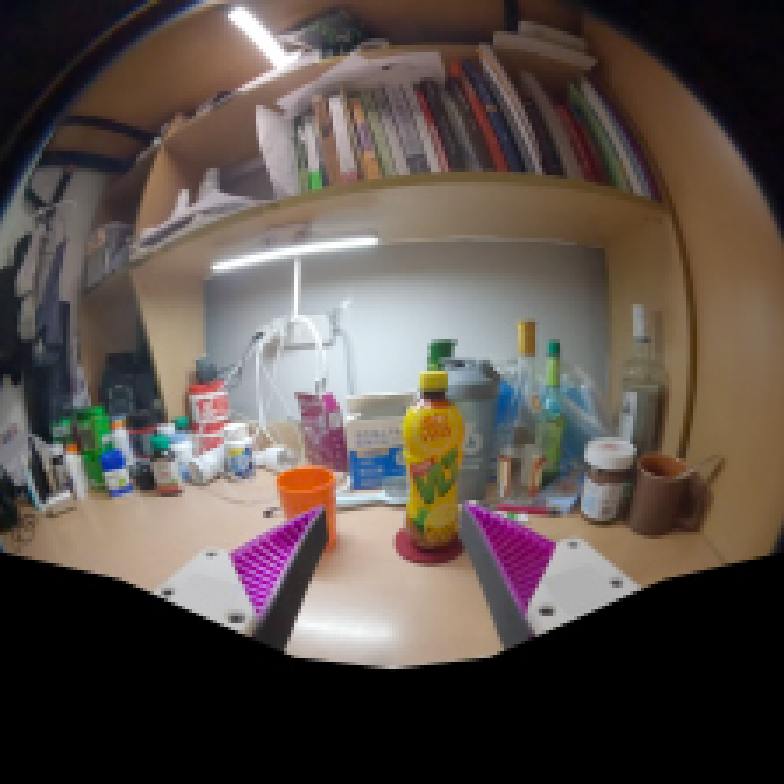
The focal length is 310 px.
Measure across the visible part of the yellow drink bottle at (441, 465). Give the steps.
Real size ≈ 5.7 cm
Opposite edges: (408, 464), (460, 467)
Size in the image = √((460 - 408)² + (467 - 464)²) = 52 px
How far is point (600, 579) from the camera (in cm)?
6.1
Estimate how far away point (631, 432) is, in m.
0.37
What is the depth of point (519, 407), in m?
0.42
